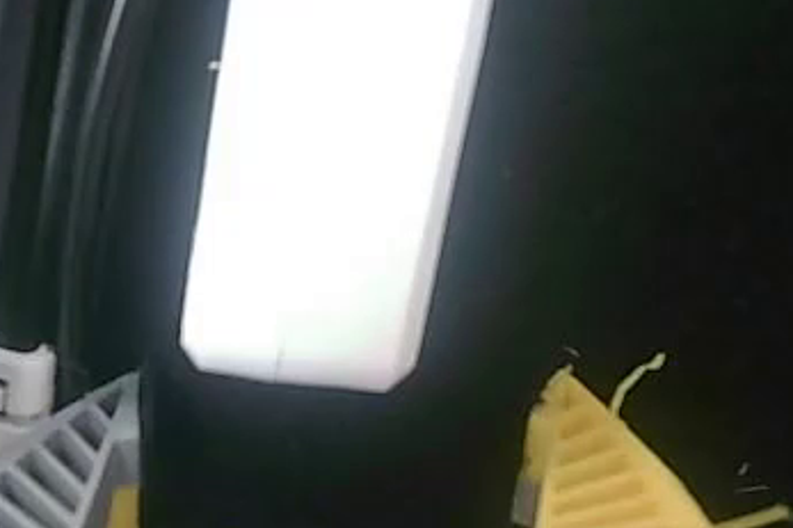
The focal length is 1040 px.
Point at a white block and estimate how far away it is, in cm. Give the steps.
Position in the image: (334, 94)
Edge pixels: (224, 33), (476, 77)
Apparent size = √((476 - 224)² + (77 - 33)²) = 256 px
Physical size ≈ 2.0 cm
Distance = focal length · physical size / apparent size = 1040 · 2.0 / 256 = 8.1 cm
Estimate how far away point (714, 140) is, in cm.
11.5
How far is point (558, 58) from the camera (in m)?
0.113
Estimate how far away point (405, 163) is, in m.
0.083
